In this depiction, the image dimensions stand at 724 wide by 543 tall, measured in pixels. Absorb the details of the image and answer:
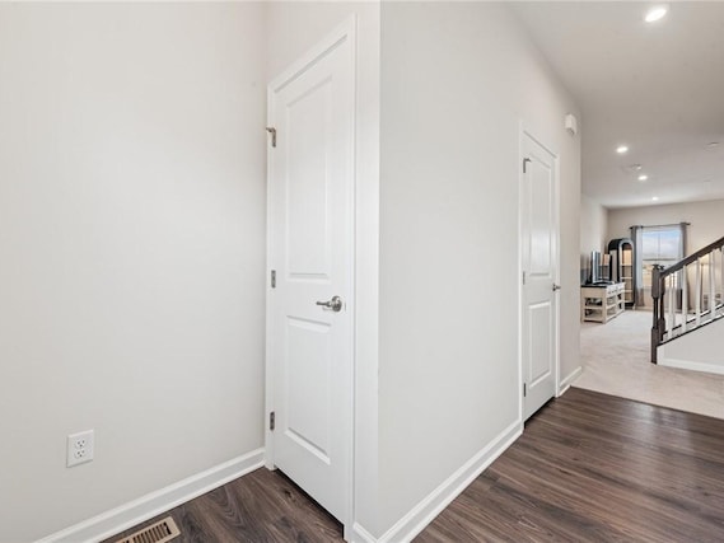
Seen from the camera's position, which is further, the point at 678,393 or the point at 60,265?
the point at 678,393

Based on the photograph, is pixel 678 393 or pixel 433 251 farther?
pixel 678 393

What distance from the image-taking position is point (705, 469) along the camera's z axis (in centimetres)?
168

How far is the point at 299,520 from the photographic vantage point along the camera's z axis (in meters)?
1.44

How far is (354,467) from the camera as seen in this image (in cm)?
132

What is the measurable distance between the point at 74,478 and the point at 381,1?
2110mm

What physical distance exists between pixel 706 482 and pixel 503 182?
6.00ft

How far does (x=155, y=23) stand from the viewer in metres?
1.51

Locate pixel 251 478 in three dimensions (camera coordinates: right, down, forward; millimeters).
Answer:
(-555, 1050, 1739)

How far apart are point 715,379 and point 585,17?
3419 mm

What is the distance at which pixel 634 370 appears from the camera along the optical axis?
3346 millimetres

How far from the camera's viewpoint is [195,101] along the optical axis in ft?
5.33

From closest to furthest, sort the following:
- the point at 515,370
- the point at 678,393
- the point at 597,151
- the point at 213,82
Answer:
the point at 213,82, the point at 515,370, the point at 678,393, the point at 597,151

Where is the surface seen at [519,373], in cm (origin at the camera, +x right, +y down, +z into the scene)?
(103, 66, 214)

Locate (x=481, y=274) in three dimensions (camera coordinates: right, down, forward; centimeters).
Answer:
(65, 1, 178)

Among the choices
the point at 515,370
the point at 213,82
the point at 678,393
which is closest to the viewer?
the point at 213,82

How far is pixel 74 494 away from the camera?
4.39ft

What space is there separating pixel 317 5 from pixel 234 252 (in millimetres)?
1205

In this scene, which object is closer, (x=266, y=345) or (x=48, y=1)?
(x=48, y=1)

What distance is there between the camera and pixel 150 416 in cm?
151

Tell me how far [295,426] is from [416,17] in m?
1.89

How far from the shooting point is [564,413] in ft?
7.83

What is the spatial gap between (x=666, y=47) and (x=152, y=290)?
3.71 metres
